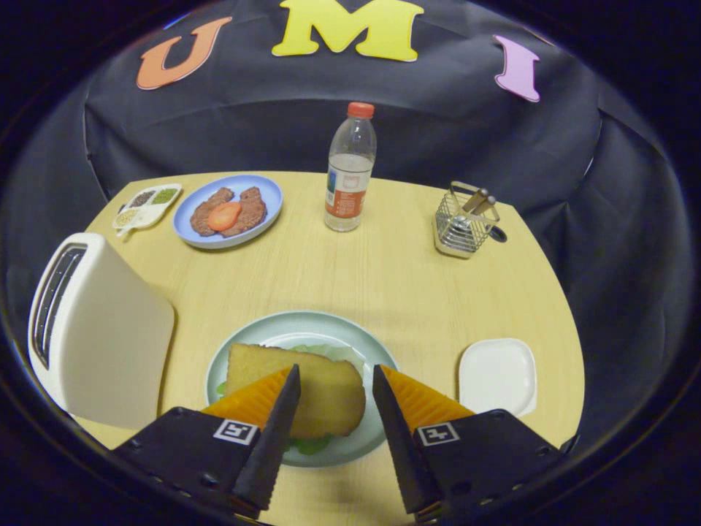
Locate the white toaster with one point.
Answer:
(96, 332)

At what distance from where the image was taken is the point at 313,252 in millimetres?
356

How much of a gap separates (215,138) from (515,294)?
82.5 cm

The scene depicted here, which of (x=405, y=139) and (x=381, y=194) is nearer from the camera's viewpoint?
(x=381, y=194)

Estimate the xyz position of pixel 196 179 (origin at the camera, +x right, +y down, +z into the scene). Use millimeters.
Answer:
(-380, -242, 454)

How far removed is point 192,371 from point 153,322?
8.0 centimetres

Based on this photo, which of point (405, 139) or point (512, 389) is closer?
point (512, 389)

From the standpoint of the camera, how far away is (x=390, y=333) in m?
0.276

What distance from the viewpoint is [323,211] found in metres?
0.428

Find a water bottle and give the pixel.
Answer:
(350, 172)

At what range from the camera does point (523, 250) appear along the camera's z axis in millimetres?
443

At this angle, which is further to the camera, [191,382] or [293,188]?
[293,188]

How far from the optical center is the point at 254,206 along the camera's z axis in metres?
0.381

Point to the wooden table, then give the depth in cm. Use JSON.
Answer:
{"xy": [380, 277], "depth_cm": 33.7}

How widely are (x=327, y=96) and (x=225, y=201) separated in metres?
0.393

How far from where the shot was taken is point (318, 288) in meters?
0.311

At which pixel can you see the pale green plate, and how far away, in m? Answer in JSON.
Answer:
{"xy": [307, 325], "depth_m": 0.254}

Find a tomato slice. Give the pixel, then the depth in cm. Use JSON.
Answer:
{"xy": [228, 210], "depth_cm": 35.1}

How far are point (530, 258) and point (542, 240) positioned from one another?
0.472 metres

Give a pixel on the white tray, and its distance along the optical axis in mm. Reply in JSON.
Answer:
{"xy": [497, 376], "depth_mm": 235}

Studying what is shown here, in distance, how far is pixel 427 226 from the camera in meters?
0.440

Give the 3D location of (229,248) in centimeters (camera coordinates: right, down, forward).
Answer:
(-19.1, -2.7, 33.8)

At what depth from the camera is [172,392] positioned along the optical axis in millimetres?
171
